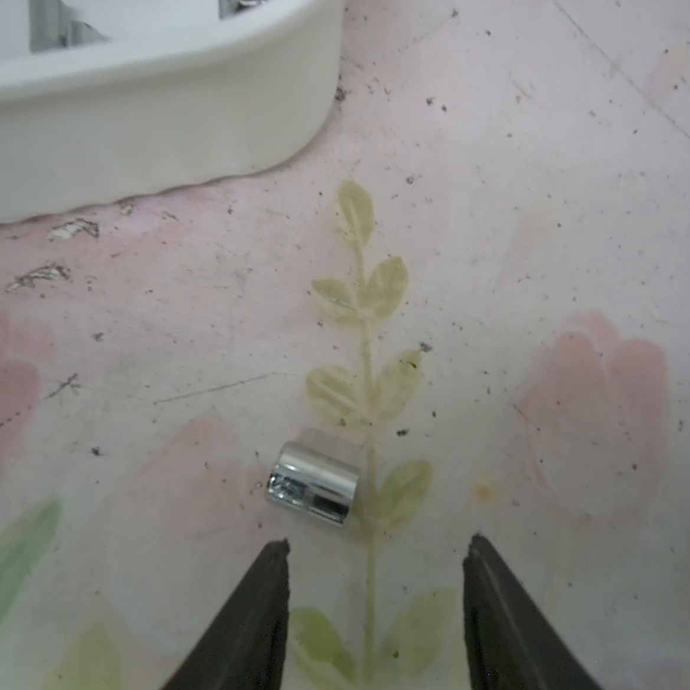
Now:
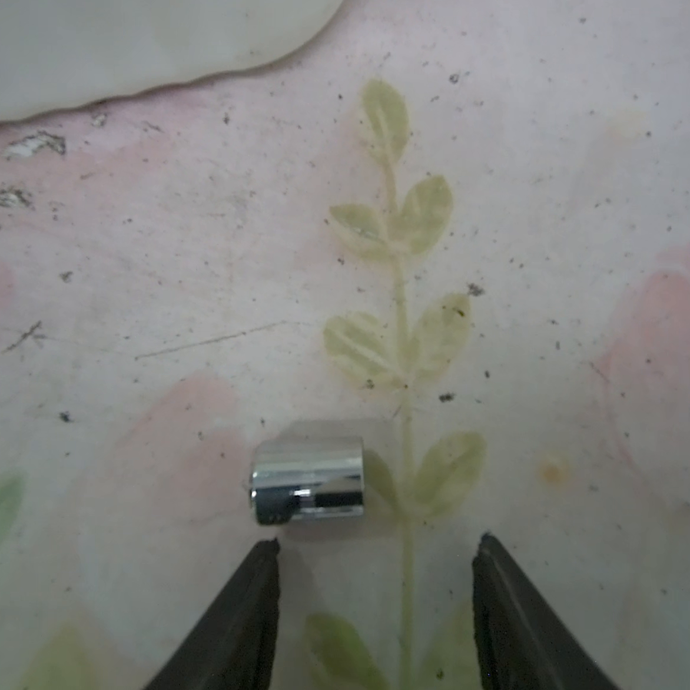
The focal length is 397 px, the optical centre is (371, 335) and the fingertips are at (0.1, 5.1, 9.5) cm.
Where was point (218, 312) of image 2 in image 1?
[222, 365]
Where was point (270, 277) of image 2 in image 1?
[264, 337]
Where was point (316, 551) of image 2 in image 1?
[299, 557]
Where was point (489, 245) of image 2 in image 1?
[436, 312]
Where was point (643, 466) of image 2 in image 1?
[554, 485]
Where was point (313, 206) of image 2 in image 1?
[298, 280]
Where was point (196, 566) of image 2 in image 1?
[203, 571]
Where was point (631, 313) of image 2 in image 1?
[545, 365]
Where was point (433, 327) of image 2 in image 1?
[392, 377]
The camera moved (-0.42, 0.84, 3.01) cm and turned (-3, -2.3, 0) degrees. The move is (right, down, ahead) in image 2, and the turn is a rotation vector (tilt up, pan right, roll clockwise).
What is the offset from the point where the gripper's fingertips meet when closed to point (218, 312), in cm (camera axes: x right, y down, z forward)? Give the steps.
Match in image 1: (222, 365)
Lens distortion: small, but non-square pixels can throw off triangulation
Depth by eye ≈ 10.8 cm
Right of the camera = (x - centre x) * depth / focal length = (218 - 371) * 10.8 / 397 = -4.2 cm
Down from the camera = (y - centre y) * depth / focal length = (312 - 335) * 10.8 / 397 = -0.6 cm
From the fingertips = (right, down, depth) - fingertips = (-4.2, -0.6, 10.8) - (0.1, 5.1, 9.5) = (-4.3, -5.7, 1.3) cm
Between the fingers? no
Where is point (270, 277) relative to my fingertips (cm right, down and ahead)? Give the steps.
Match in image 1: (264, 337)
Lens distortion: small, but non-square pixels can throw off triangulation
Depth by eye ≈ 11.0 cm
Right of the camera = (x - centre x) * depth / focal length = (270 - 371) * 11.0 / 397 = -2.8 cm
Down from the camera = (y - centre y) * depth / focal length = (277 - 335) * 11.0 / 397 = -1.6 cm
From the fingertips = (right, down, depth) - fingertips = (-2.8, -1.6, 11.0) - (0.1, 5.1, 9.5) = (-2.9, -6.7, 1.5) cm
Between the fingers? no
